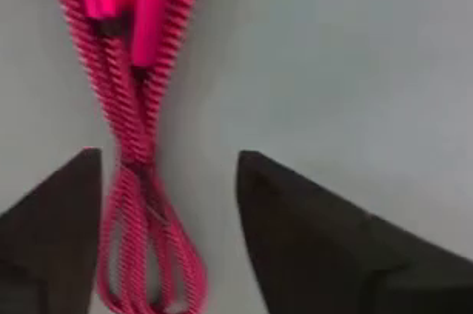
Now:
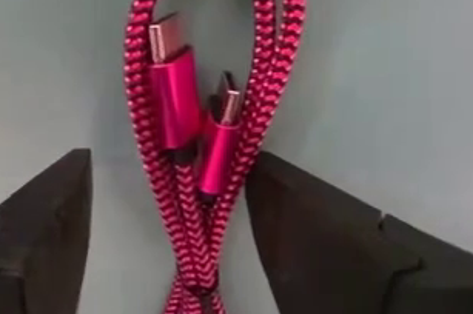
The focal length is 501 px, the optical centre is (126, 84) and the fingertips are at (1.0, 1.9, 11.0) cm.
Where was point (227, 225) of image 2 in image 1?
[161, 99]
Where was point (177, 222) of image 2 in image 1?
[111, 97]
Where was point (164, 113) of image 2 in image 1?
out of view
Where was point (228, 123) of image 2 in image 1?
out of view
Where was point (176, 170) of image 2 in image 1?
[104, 43]
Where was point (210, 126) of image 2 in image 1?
out of view
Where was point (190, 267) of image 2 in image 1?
[127, 143]
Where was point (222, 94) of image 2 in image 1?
out of view
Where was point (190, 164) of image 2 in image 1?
[119, 37]
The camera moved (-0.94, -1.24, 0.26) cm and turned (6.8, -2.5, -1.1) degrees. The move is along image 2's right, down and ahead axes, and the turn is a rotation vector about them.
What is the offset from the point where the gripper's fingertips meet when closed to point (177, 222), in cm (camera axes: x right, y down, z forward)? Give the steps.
Match in image 1: (111, 97)
Lens distortion: small
Without the rotation = (111, 97) rotated by (-6.8, 2.5, 1.1) degrees = (132, 157)
Shift in y = 157 - 222 = -65 px
Pixels from centre = 157 - 84 = 73 px
Depth = (focal length × move down - pixels from centre × move ahead) / shift = (501 × (-1.24) - 73 × 0.26) / (-65) = (-621.24 - 18.98) / (-65) = -640.22 / (-65) = 9.8 cm
Right of the camera = (x - centre x) × depth / focal length = (177 - 126) × 9.8 / 501 = 1.0 cm
Down from the camera = (y - centre y) × depth / focal length = (222 - 84) × 9.8 / 501 = 2.7 cm
From the fingertips = (right, down, depth) - fingertips = (1.0, 2.7, 9.8) - (1.0, 1.9, 11.0) = (0.0, 0.8, -1.2) cm
Between the fingers? yes
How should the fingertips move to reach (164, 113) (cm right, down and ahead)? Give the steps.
Match in image 1: out of view, so can't triangulate
Depth ≈ 9.1 cm
Right of the camera = (x - centre x) × depth / focal length = (164 - 126) × 9.1 / 501 = 0.7 cm
Down from the camera = (y - centre y) × depth / focal length = (113 - 84) × 9.1 / 501 = 0.5 cm
From the fingertips = (right, down, depth) - fingertips = (0.7, 0.5, 9.1) - (1.0, 1.9, 11.0) = (-0.3, -1.4, -1.9) cm
Between the fingers? no
